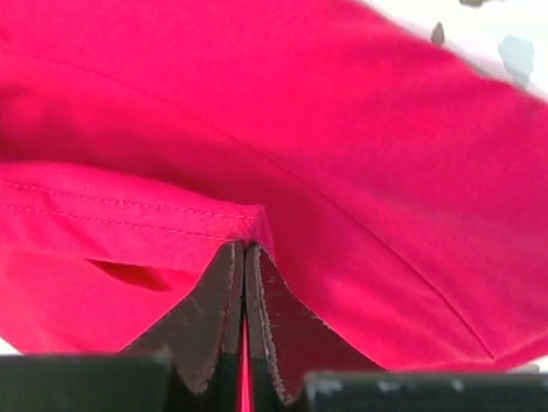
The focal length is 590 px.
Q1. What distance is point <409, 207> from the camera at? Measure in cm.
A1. 18.1 centimeters

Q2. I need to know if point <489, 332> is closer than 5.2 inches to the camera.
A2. No

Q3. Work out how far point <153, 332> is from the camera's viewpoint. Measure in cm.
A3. 9.0 centimeters

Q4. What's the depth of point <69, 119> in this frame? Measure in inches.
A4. 8.3 inches

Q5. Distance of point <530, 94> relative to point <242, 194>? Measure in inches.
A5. 3.7 inches

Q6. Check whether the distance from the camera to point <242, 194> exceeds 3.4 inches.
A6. Yes

